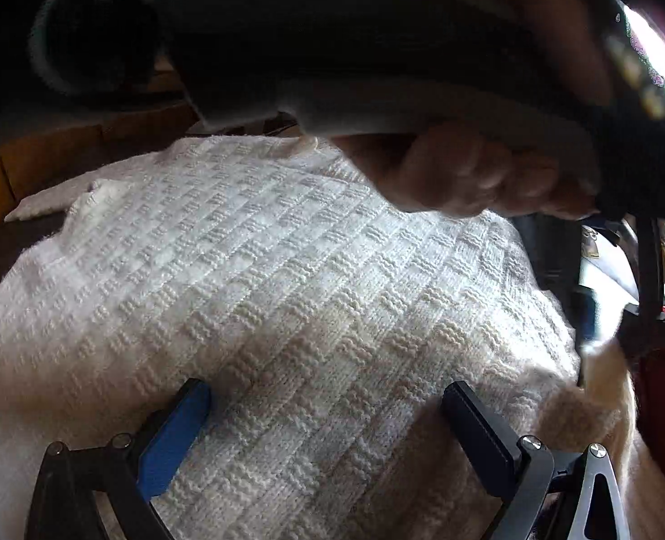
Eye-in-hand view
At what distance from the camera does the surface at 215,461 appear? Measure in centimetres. I'd estimate 8.8 centimetres.
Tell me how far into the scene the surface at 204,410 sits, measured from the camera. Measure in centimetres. About 10.0 centimetres.
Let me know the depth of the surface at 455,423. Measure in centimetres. I'd estimate 9.6 centimetres.
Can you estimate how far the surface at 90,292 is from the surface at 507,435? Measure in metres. Looks like 0.252 metres.
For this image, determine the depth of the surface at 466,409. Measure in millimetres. It's about 89 millimetres away.
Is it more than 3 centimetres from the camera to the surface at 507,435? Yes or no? yes
